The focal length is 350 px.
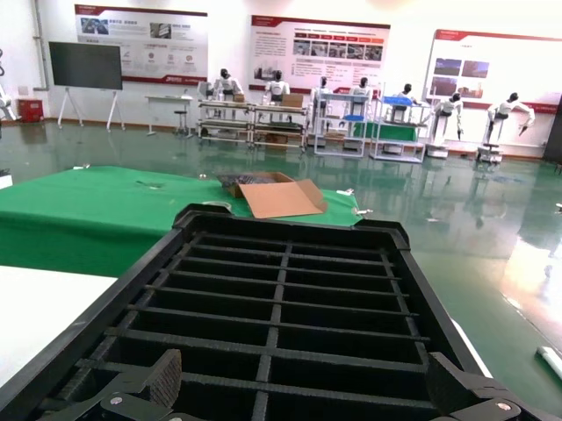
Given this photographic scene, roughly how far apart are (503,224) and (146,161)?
4.455 metres

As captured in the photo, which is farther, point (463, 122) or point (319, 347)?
point (463, 122)

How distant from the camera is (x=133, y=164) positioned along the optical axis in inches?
177.59

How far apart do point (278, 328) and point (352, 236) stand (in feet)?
0.823

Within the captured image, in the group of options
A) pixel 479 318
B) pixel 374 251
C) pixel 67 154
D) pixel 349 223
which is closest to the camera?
pixel 374 251

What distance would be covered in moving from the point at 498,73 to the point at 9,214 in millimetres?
7163

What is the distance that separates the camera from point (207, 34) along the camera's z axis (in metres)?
6.402

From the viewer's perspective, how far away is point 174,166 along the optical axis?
15.062 feet

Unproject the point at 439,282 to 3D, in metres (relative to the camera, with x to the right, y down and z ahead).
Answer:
(1.119, 0.502, 2.447)

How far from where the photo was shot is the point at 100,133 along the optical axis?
627.1 centimetres

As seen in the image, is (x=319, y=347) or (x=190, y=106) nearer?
(x=319, y=347)

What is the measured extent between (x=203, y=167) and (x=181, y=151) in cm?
110.8

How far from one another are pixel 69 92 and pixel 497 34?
7927mm

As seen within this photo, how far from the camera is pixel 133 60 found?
6.560m

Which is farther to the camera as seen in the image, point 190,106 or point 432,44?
point 190,106

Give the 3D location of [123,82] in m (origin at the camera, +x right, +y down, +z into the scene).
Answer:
(-3.101, -2.545, 6.637)

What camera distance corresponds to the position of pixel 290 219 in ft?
3.530

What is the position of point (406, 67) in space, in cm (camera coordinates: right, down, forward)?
(220.1, -258.9, 610.6)

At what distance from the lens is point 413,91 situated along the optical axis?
624.3 cm

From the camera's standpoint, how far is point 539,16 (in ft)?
18.855

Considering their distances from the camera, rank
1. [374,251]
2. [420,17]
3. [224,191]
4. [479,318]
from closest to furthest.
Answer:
[374,251], [224,191], [479,318], [420,17]

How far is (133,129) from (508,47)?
7.040m

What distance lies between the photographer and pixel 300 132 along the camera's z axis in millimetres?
5865
